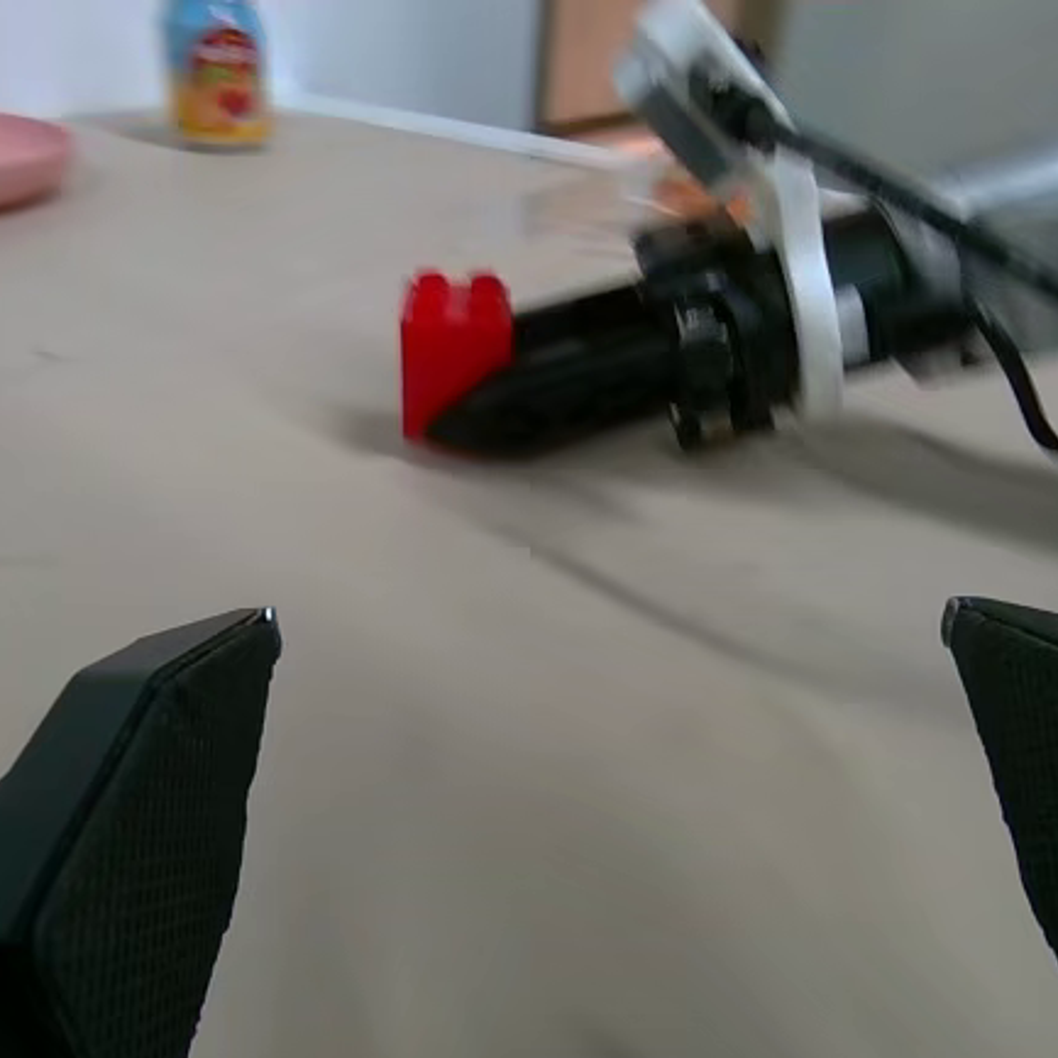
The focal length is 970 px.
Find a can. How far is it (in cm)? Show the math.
Location: (218, 69)
Edge pixels: (170, 76), (265, 69)
Apparent size = sqrt((265 - 170)^2 + (76 - 69)^2) = 95 px
Physical size: about 6.0 cm
Distance from the camera = focal length * physical size / apparent size = 970 * 6.0 / 95 = 61.3 cm
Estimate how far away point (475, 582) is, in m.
0.235
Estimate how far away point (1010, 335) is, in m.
0.268
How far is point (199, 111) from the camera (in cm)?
61.5
